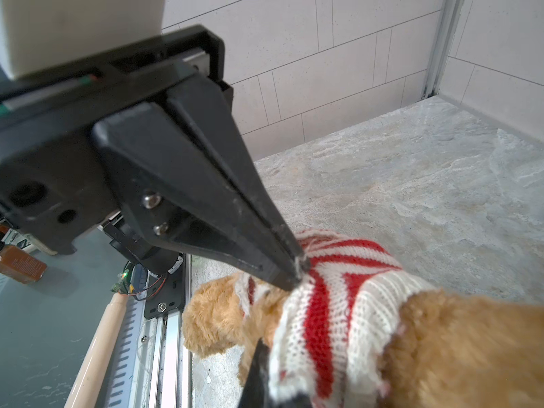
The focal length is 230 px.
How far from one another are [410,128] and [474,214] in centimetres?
26.6

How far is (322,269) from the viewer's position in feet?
0.318

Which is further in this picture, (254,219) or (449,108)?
(449,108)

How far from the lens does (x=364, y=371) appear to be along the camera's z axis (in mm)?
73

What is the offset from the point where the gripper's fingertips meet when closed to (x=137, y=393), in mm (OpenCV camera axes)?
(-191, 198, 219)

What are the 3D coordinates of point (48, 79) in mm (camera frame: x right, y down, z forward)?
(-62, -32, 65)

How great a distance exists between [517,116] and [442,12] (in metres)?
0.292

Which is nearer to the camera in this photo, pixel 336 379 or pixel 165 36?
pixel 336 379

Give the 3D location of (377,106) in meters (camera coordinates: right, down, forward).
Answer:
(0.314, -0.268, 0.708)

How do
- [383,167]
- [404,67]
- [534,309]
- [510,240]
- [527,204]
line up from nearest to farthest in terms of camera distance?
[534,309] → [510,240] → [527,204] → [383,167] → [404,67]

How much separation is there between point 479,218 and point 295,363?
45.8 cm

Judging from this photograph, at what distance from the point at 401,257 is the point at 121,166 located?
0.401 metres

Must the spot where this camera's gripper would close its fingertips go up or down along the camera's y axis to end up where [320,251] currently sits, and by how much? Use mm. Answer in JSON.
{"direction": "up", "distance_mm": 34}

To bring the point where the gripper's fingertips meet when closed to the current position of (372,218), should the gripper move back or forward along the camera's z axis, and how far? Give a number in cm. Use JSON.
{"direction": "forward", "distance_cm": 33.8}

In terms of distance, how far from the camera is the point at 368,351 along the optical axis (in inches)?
2.95

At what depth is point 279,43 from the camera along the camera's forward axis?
56.1 cm

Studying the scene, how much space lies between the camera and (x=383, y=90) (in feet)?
2.238

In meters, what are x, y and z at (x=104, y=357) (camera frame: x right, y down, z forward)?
(-0.256, 0.219, 0.331)

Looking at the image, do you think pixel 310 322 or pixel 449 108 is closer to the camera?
pixel 310 322

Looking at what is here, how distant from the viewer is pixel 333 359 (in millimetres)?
75

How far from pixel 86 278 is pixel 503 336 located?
634 mm

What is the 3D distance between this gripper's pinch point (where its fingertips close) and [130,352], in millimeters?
383

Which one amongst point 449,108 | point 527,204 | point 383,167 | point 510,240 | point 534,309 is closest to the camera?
point 534,309

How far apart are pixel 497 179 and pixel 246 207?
54.7 cm

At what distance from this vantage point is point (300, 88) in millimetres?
630

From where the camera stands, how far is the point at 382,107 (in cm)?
71.1

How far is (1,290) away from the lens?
0.510m
